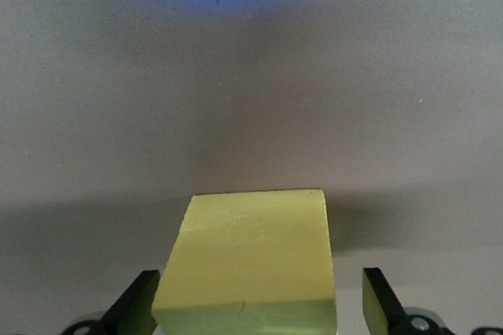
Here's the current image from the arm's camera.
Q1. Give me the in-plane correction for aiming the gripper at the yellow block at (x=252, y=268). (Unit: centimeters)
A1. That's 0.1 cm to the left and 2.3 cm up.

Q2. What distance separates the yellow block at (x=252, y=268) from the camera, in centimeters?
A2. Its depth is about 12.0 cm.

